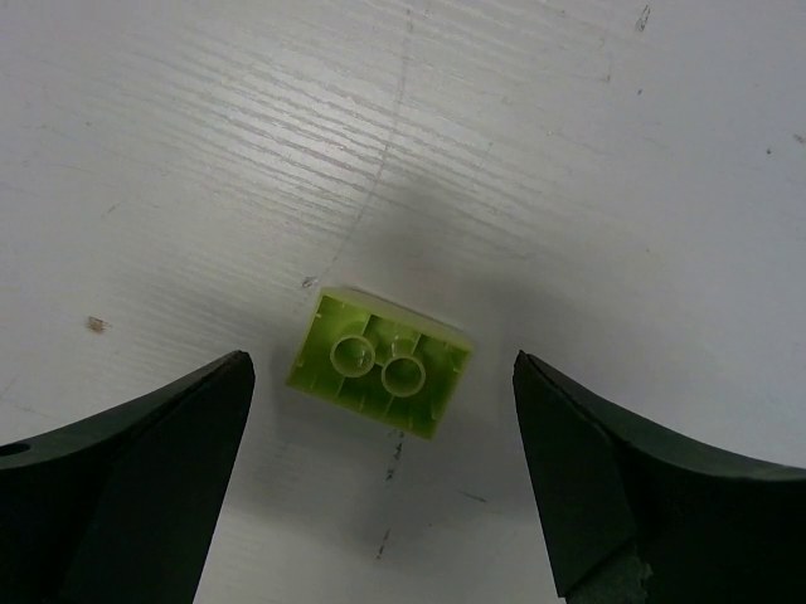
What distance is the green brick from the camera at (mm)? Answer: 145
